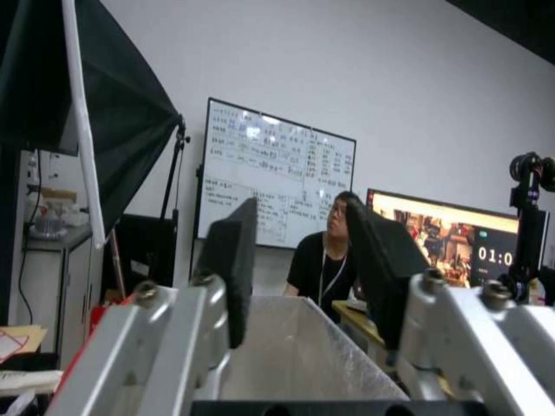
[request] What's the range from the camera to the spot at (x=497, y=21)?
(a) 3.5 meters
(b) 6.0 meters
[reply] a
[request] Measure the straight-line distance from the spot at (x=276, y=199) to the spot at (x=60, y=320).
(a) 3.6 meters
(b) 1.7 meters
[reply] b
[request] From the camera's point of view, is the spot at (x=263, y=21) more than 4.8 meters away?
(a) Yes
(b) No
[reply] b
[request] Would you say the spot at (x=412, y=90) or the spot at (x=276, y=199) is farther from the camera?
(a) the spot at (x=412, y=90)
(b) the spot at (x=276, y=199)
[reply] a
[request] Tell me the distance from the camera to the spot at (x=48, y=364).
(a) 0.1 meters
(b) 1.0 meters
(c) 0.5 meters
(d) 0.3 meters
[reply] b
[request] From this vantage point, how far off is the spot at (x=60, y=320)?
(a) 0.5 meters
(b) 2.6 meters
(c) 0.8 meters
(d) 1.4 meters
[reply] d
